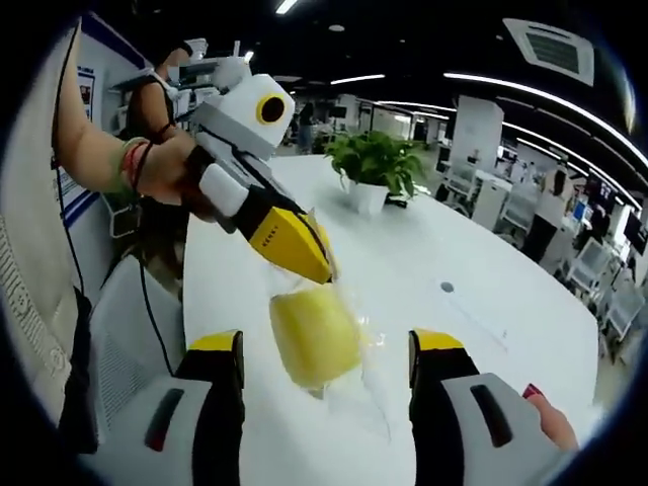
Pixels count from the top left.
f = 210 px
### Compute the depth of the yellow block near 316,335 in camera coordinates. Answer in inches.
About 4.7 in.

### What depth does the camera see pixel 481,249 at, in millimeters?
About 661 mm.

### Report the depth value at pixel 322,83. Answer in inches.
About 185.0 in.

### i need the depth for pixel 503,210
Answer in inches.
About 83.7 in.

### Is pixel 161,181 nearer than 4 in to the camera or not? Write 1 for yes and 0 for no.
0

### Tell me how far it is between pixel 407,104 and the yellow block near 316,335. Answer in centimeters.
About 624.6 cm.

